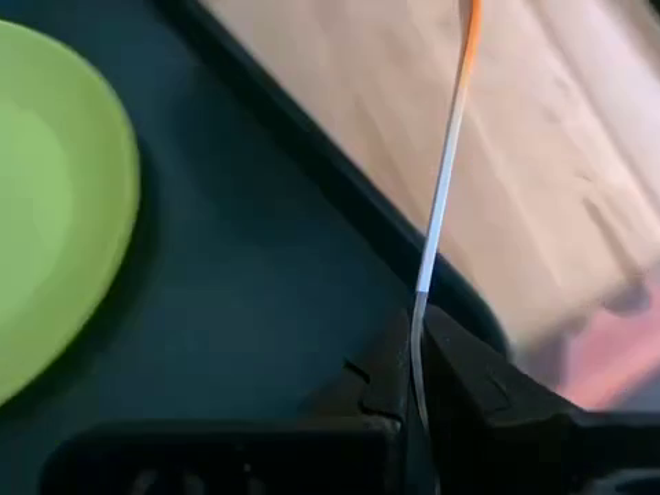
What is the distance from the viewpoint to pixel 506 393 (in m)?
0.062

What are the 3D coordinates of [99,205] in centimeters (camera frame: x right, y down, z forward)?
(-12.3, -2.3, 25.2)

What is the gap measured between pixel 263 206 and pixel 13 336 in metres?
0.144

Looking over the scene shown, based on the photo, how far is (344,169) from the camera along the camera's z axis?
253 mm

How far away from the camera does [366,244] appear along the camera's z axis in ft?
0.860

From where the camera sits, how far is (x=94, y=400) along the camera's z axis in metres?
0.236

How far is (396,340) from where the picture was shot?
83mm

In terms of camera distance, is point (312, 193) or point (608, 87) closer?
point (312, 193)

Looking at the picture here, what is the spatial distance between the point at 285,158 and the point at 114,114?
97 mm

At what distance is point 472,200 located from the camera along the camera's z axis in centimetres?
27.3

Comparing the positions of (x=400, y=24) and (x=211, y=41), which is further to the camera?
(x=400, y=24)

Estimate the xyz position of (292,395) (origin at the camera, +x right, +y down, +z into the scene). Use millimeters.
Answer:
(-19, 77, 237)

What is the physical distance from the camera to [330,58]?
306 millimetres

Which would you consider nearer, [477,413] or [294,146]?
[477,413]

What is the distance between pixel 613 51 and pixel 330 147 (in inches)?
9.22

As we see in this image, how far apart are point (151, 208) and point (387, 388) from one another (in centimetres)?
23.7

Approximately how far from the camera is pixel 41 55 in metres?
0.276

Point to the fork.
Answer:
(447, 150)
